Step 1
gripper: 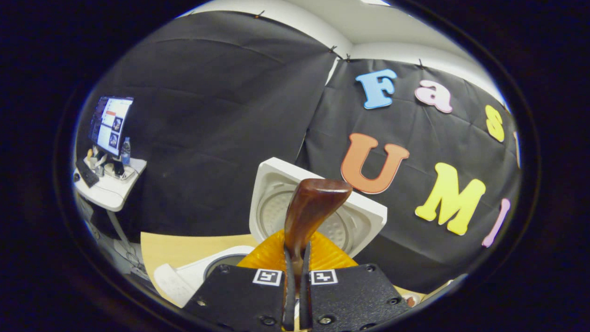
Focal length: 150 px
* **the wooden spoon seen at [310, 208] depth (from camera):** 8.4 cm.
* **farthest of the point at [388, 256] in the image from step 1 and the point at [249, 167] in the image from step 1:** The point at [249, 167] in the image from step 1.
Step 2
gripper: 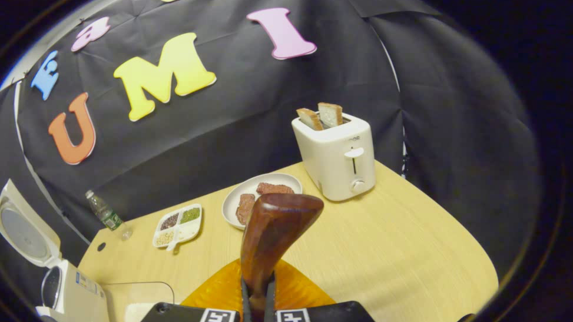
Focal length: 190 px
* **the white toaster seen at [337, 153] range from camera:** 32.1 cm.
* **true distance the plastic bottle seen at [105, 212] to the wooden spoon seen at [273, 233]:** 64.1 cm.
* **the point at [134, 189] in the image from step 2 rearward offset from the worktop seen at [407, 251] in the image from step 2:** 34.5 cm.
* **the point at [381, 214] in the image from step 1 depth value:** 16.8 cm.
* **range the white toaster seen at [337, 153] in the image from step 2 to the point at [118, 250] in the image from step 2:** 71.1 cm.
